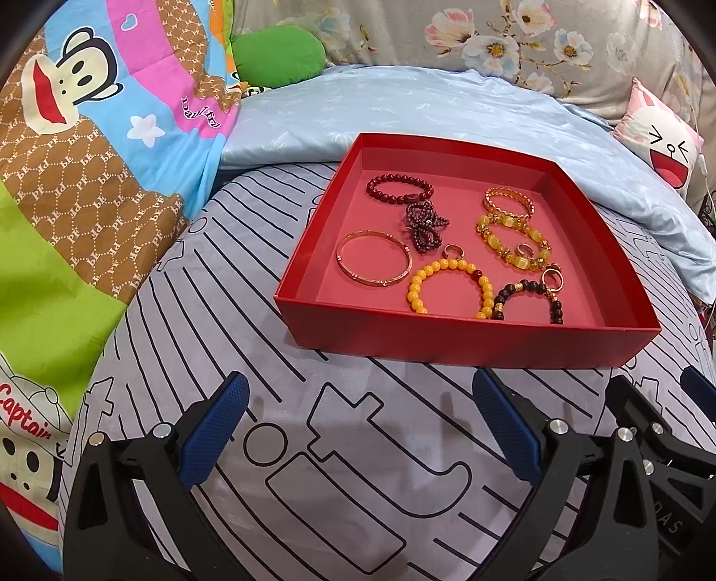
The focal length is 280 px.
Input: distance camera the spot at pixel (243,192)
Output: 29.4 centimeters
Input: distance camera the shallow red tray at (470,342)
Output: 12.7 centimeters
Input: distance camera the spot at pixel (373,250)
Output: 21.6 centimeters
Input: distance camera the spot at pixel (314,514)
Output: 10.2 centimeters
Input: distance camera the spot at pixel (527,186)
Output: 27.3 centimeters
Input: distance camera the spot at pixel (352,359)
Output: 15.9 centimeters
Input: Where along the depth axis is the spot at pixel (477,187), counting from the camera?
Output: 27.6 centimeters
